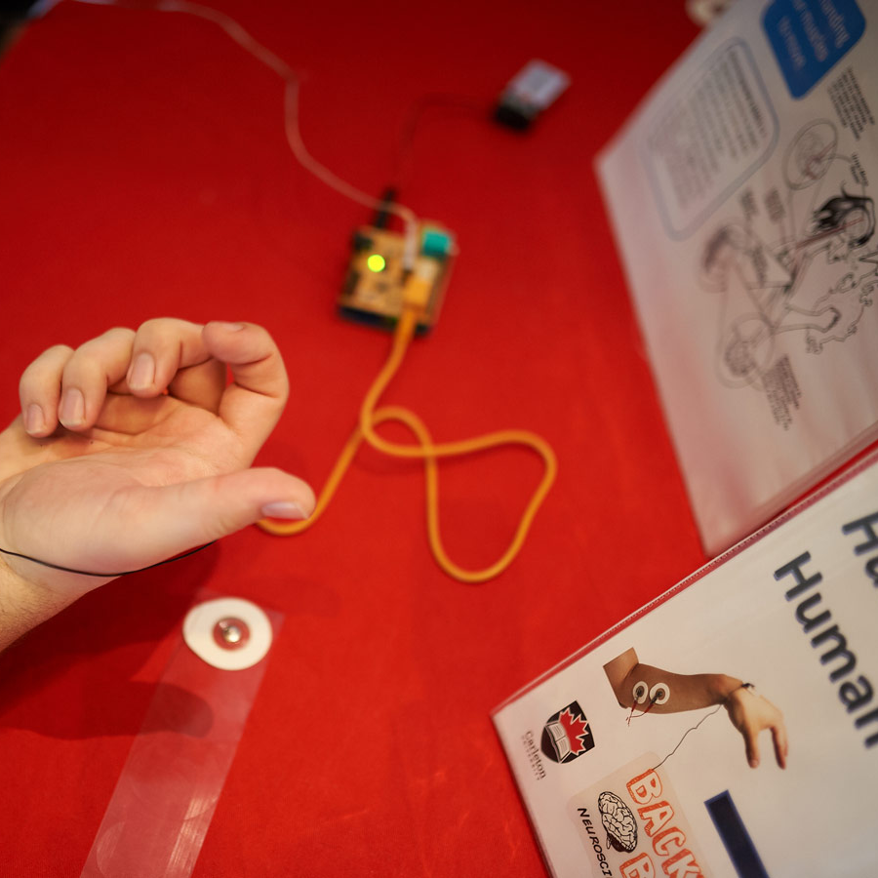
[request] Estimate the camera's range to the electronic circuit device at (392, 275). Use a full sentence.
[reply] The distance from the camera to the electronic circuit device at (392, 275) comes out to 45cm.
